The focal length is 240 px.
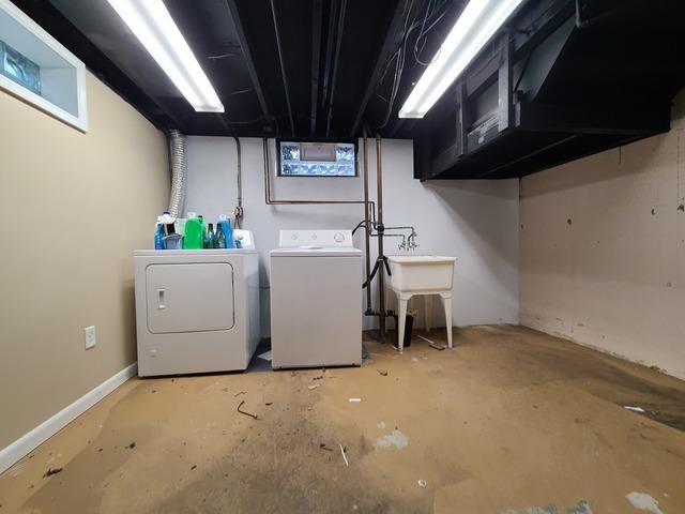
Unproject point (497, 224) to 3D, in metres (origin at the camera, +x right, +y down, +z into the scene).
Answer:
(1.74, -0.37, 2.76)

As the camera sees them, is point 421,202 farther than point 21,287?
Yes

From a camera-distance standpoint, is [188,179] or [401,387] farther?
[188,179]

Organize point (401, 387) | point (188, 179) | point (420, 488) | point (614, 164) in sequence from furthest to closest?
1. point (188, 179)
2. point (614, 164)
3. point (401, 387)
4. point (420, 488)

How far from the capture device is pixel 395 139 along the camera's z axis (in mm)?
2627

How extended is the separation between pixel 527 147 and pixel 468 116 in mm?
517

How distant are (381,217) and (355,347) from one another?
131 centimetres

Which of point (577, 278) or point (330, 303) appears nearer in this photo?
point (330, 303)

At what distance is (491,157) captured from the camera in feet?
6.83

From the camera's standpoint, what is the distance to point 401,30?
141 centimetres

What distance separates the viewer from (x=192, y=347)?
1713mm

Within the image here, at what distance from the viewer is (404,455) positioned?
1.02 meters

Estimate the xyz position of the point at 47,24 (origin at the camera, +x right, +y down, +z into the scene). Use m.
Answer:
(-1.59, -1.25, 1.32)

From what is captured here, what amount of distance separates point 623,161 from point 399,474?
2.62 meters

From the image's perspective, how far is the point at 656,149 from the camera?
5.44 ft

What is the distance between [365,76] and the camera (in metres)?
1.77

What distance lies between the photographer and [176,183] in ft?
7.41

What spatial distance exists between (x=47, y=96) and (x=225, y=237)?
44.7 inches

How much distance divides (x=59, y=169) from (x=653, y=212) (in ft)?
12.0

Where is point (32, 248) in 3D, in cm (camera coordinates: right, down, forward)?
(-142, -4, 112)

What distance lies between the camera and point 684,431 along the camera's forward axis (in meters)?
1.12

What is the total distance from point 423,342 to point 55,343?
8.13ft

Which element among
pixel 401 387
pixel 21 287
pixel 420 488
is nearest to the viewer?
pixel 420 488
